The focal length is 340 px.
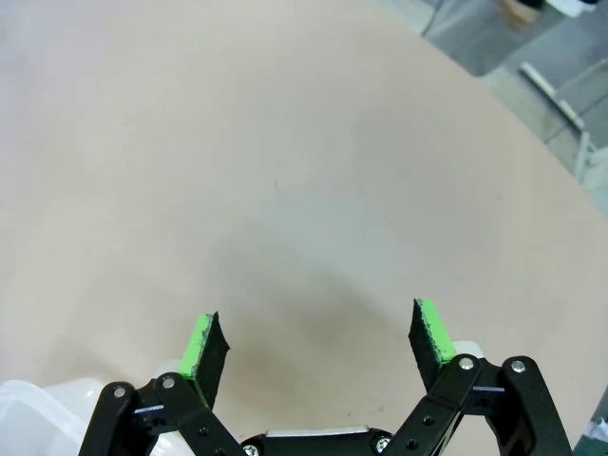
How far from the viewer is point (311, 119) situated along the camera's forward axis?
0.261 m

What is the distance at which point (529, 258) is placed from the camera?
27.4 cm

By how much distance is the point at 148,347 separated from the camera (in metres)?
0.228

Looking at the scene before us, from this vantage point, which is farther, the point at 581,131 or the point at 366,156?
the point at 581,131

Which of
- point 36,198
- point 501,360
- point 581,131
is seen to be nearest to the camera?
point 36,198

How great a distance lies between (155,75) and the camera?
0.249m

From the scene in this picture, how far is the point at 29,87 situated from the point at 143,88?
0.133 m

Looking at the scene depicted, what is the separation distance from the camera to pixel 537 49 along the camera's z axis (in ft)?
4.275

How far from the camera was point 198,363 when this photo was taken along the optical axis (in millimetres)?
107

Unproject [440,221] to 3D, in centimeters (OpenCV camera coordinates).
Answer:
(11.0, -1.0, 26.5)

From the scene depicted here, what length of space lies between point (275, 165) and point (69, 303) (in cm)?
19.5

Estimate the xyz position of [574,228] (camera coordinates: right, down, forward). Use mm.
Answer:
(287, -7, 287)

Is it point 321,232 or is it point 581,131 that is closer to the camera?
point 321,232

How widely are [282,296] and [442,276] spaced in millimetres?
128

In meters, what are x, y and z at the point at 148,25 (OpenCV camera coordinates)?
(-0.143, -0.193, 0.253)

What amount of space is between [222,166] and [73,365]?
200 mm

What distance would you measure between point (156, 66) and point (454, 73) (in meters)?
0.273

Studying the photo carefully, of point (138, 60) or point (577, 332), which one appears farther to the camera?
point (577, 332)

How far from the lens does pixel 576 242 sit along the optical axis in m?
0.286

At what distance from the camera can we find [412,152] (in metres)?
0.269

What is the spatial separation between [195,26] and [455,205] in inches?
10.88

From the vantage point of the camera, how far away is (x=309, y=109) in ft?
0.858

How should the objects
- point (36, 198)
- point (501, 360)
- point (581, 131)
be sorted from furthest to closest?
point (581, 131)
point (501, 360)
point (36, 198)
